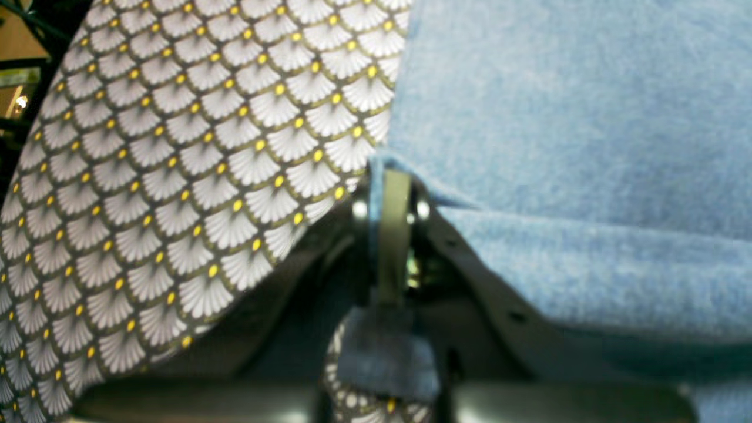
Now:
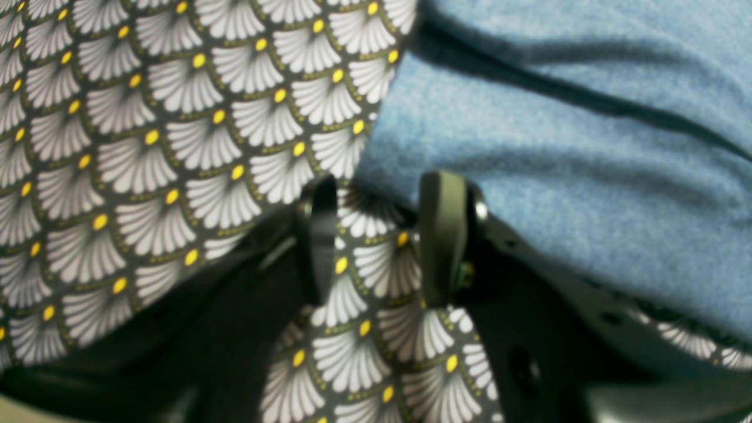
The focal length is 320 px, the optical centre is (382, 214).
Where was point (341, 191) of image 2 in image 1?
[331, 367]
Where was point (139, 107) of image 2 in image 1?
[176, 316]
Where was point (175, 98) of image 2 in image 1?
[200, 304]
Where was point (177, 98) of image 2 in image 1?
[201, 305]
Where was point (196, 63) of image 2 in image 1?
[212, 272]
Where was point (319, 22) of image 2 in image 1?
[298, 217]
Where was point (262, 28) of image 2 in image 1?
[256, 232]
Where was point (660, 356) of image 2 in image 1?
on the gripper
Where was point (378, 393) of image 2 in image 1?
out of view
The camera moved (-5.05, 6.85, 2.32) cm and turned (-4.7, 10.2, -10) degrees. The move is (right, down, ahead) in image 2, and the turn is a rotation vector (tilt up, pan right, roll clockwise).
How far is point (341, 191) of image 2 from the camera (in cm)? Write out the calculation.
Match in image 1: (331, 367)
Lens distortion: small
Corrected for the turn = (331, 367) rotated by (4.7, -10.2, 10) degrees = (249, 327)
Disparity in y = 327 - 191 = 136 px
Pixels from centre = 327 - 214 = 113 px
Depth = (focal length * move down - pixels from centre * move ahead) / disparity = (320 * 6.85 - 113 * 2.32) / 136 = (2192 - 262.16) / 136 = 1929.84 / 136 = 14.2 cm
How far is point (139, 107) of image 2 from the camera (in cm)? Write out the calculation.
Match in image 1: (176, 316)
Lens distortion: small
Corrected for the turn = (176, 316) rotated by (4.7, -10.2, 10) degrees = (74, 254)
Disparity in y = 254 - 107 = 147 px
Pixels from centre = 254 - 214 = 40 px
Depth = (focal length * move down - pixels from centre * move ahead) / disparity = (320 * 6.85 - 40 * 2.32) / 147 = (2192 - 92.8) / 147 = 2099.2 / 147 = 14.3 cm
